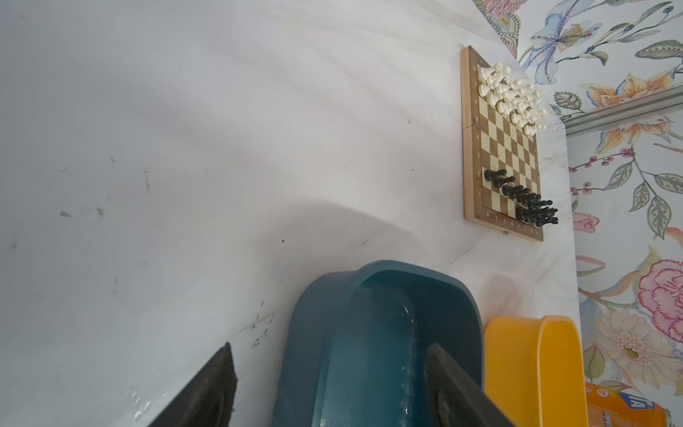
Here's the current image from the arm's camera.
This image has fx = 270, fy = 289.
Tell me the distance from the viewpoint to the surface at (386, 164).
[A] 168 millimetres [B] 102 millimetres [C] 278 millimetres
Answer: C
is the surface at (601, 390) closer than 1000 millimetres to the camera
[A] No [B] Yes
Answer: B
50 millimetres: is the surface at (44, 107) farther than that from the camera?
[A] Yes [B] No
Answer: A
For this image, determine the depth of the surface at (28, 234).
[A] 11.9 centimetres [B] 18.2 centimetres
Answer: A
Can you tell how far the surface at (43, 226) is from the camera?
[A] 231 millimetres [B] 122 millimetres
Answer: B
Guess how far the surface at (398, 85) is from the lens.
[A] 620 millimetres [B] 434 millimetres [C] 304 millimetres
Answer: C
